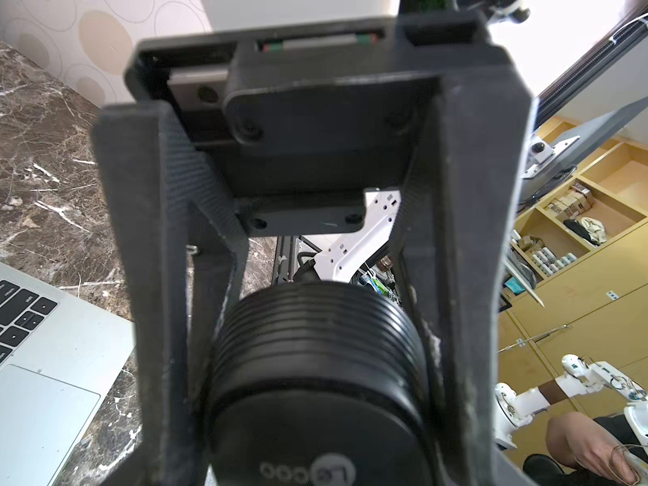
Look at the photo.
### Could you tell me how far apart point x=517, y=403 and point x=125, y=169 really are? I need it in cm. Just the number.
113.3

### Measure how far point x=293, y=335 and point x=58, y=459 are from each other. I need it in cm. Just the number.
33.2

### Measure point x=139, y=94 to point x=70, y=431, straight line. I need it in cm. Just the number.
33.0

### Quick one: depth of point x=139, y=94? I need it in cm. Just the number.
7.4

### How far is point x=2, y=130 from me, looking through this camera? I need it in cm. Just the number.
38.1

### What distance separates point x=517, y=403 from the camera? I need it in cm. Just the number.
86.0

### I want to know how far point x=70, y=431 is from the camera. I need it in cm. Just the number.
24.8

